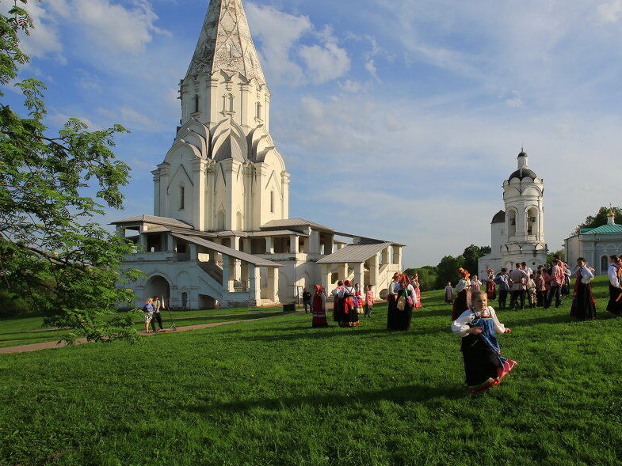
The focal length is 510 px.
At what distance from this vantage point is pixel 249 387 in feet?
26.8

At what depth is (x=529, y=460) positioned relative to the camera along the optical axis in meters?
4.66

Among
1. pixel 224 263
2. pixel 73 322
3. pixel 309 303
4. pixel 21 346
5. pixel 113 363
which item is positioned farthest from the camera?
pixel 224 263

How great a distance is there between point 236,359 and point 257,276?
24.1 meters

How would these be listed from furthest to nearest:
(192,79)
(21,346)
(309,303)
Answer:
(192,79), (309,303), (21,346)

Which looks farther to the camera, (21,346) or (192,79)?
(192,79)

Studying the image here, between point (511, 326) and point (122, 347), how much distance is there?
10.0 metres

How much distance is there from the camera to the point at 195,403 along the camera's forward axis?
24.9 ft

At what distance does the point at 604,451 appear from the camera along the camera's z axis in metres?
4.61

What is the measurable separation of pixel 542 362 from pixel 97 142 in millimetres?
7440

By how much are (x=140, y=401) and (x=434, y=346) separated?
5.45m

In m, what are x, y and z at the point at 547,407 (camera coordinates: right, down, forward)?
(2.73, 2.01, 5.78)

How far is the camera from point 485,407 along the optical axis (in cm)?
606

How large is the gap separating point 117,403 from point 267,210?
37.8 meters

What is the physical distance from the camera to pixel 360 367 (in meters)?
8.80

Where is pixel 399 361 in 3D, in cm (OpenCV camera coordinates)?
(156, 223, 894)

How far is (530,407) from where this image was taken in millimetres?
5872

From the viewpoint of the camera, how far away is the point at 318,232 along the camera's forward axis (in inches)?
1735

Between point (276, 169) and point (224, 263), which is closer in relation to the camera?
point (224, 263)

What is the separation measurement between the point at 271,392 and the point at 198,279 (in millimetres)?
30138

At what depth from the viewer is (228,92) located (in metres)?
46.2

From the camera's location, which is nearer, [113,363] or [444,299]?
[113,363]

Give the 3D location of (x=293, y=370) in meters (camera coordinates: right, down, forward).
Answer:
(-0.27, 2.36, 9.11)
